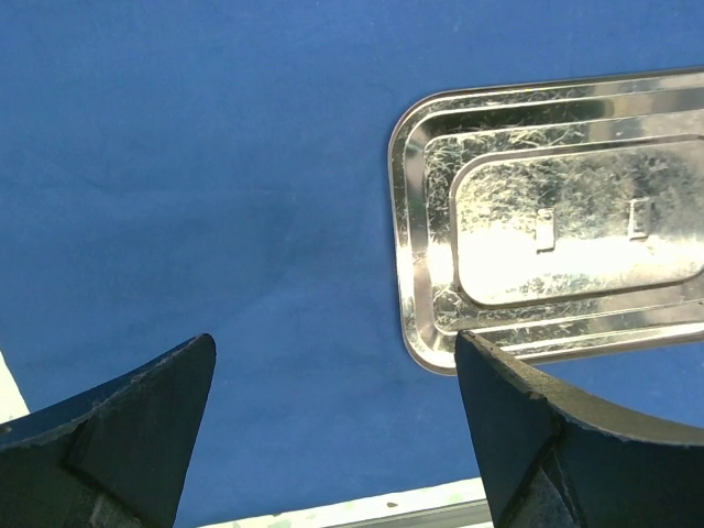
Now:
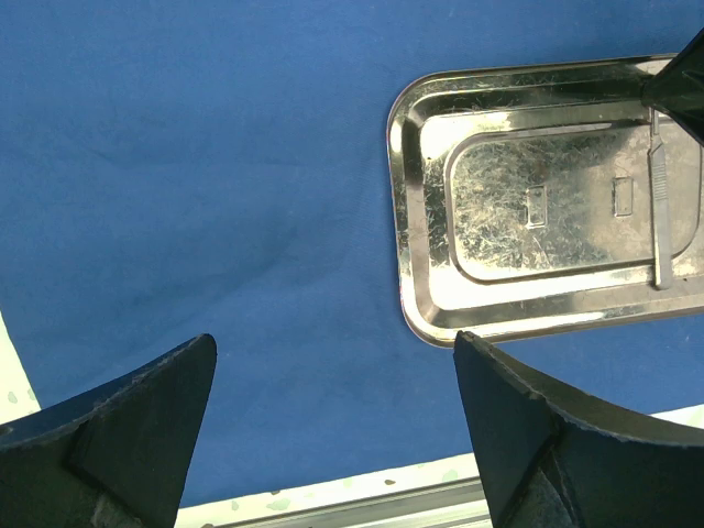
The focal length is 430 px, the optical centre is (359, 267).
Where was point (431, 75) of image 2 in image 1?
[436, 94]
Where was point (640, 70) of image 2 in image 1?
[663, 85]
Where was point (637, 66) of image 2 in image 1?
[660, 80]
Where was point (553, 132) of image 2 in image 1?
[567, 152]
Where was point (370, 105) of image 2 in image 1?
[370, 126]
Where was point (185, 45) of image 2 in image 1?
[174, 68]
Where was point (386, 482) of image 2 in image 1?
[388, 505]
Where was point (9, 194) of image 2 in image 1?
[0, 223]
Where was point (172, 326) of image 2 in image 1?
hidden
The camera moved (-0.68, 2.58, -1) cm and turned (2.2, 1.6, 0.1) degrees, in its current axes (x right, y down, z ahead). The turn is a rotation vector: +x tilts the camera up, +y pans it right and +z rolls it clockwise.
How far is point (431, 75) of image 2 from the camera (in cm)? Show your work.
In image 1: (436, 94)
Lens distortion: small
Without the rotation = (436, 94) rotated by (-2.2, -1.6, -0.1) degrees = (422, 114)
Shift in y = 114 - 75 = 39 px
Pixels from centre = 114 - 267 = -153 px
Depth = (focal length * move down - pixels from centre * move ahead) / shift = (430 * 2.58 - (-153) * (-1)) / 39 = (1109.4 - 153) / 39 = 956.4 / 39 = 24.5 cm
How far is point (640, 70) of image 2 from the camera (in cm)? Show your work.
In image 1: (663, 85)
Lens distortion: small
Without the rotation = (663, 85) rotated by (-2.2, -1.6, -0.1) degrees = (641, 107)
Shift in y = 107 - 70 = 37 px
Pixels from centre = 107 - 267 = -160 px
Depth = (focal length * move down - pixels from centre * move ahead) / shift = (430 * 2.58 - (-160) * (-1)) / 37 = (1109.4 - 160) / 37 = 949.4 / 37 = 25.7 cm
